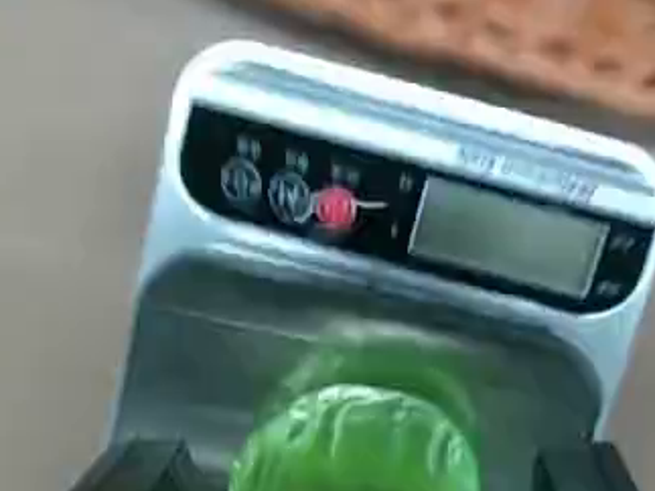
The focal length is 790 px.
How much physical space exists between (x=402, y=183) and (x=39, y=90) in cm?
11.9

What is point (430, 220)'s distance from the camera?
0.23 metres

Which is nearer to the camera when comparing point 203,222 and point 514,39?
point 514,39

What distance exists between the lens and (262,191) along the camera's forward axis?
23.3cm

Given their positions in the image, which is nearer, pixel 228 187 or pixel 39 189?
pixel 228 187

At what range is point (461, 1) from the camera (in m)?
0.17

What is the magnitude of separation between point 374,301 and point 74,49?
122 mm

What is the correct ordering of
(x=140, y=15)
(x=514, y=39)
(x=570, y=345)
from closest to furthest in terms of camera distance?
(x=514, y=39) < (x=570, y=345) < (x=140, y=15)

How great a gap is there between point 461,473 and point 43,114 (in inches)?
6.64

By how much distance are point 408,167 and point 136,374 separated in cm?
10.1

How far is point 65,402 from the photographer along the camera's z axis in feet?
0.91

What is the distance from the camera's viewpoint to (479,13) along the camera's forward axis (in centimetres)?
17.1

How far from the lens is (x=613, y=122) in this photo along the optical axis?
0.757 feet

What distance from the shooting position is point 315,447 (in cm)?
18.4

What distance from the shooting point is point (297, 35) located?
0.786 ft

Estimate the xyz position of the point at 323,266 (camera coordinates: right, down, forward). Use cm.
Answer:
(-0.1, 0.6, 23.5)

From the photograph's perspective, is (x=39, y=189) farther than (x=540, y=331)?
Yes

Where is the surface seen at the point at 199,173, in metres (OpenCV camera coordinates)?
(-0.037, -0.021, 0.235)

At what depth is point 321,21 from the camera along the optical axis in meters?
0.24

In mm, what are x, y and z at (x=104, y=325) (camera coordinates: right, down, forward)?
(-72, 26, 270)

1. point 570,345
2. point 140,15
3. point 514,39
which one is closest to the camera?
point 514,39

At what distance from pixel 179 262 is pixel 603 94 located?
13.0 cm

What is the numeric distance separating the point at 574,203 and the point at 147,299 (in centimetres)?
12.7
